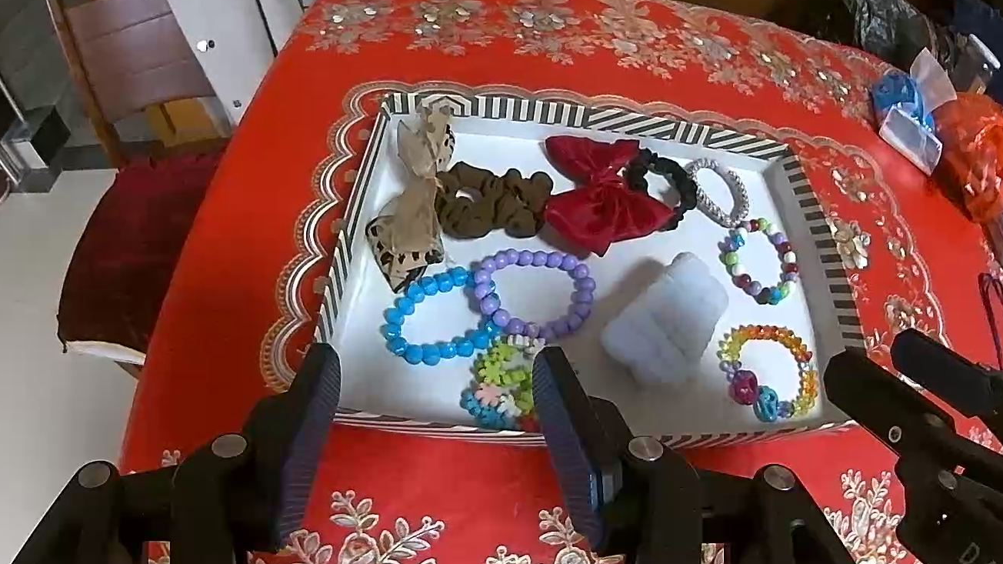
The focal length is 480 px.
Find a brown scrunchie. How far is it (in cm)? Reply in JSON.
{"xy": [510, 202], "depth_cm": 28.5}
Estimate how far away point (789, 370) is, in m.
0.23
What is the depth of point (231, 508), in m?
0.06
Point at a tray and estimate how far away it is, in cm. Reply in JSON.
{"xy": [498, 129], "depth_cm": 34.1}
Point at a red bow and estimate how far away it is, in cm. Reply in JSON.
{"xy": [600, 212], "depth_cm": 28.5}
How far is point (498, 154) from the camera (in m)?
0.34
